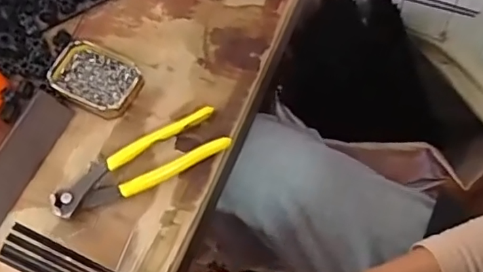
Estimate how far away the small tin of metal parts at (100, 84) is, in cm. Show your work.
Edges: (58, 55), (132, 101)
Actual span across the line of sight: about 8.7 cm
Span in the image = sqrt((132 - 58)^2 + (101 - 55)^2) = 87 px
Focal length: about 520 px
Depth = focal length * actual span / span in the image = 520 * 8.7 / 87 = 52.0 cm
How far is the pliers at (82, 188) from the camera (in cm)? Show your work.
Edges: (49, 196), (214, 110)
Actual span across the line of sight: about 17.0 cm
Span in the image = sqrt((214 - 49)^2 + (196 - 110)^2) = 186 px
Depth = focal length * actual span / span in the image = 520 * 17.0 / 186 = 47.5 cm
